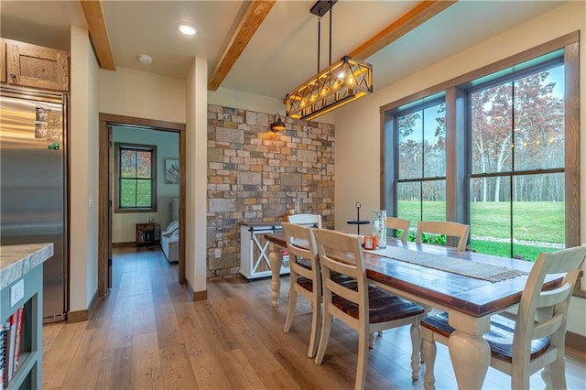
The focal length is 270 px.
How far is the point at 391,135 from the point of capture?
4.02 meters

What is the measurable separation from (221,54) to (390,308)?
10.0 feet

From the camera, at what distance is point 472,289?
1.25m

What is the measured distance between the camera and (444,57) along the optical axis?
124 inches

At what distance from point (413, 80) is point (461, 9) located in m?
1.28

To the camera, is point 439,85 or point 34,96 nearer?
point 34,96

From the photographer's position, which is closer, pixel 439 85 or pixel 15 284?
pixel 15 284

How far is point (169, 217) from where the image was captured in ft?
22.1

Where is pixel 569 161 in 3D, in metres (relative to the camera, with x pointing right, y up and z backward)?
(2.27, 0.27, -2.25)

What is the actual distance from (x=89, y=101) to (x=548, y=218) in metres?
4.49

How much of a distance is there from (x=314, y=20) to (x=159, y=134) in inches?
221

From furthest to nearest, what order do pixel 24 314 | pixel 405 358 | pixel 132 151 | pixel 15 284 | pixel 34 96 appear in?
pixel 132 151 → pixel 34 96 → pixel 405 358 → pixel 24 314 → pixel 15 284

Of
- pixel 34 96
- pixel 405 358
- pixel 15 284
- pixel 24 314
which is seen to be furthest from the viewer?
pixel 34 96

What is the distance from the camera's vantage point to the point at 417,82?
139 inches

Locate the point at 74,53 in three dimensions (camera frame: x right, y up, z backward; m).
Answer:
(-2.07, 1.34, -2.61)

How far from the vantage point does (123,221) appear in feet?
20.9

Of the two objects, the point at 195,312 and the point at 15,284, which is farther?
the point at 195,312

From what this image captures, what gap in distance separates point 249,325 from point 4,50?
3.28m

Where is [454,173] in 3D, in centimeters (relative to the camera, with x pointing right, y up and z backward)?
(183, 24, -312)

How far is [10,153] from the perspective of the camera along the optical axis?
7.74 ft

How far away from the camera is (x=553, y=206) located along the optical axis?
2.46 m

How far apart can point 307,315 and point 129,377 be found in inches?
60.8

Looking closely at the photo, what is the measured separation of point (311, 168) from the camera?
15.7 ft
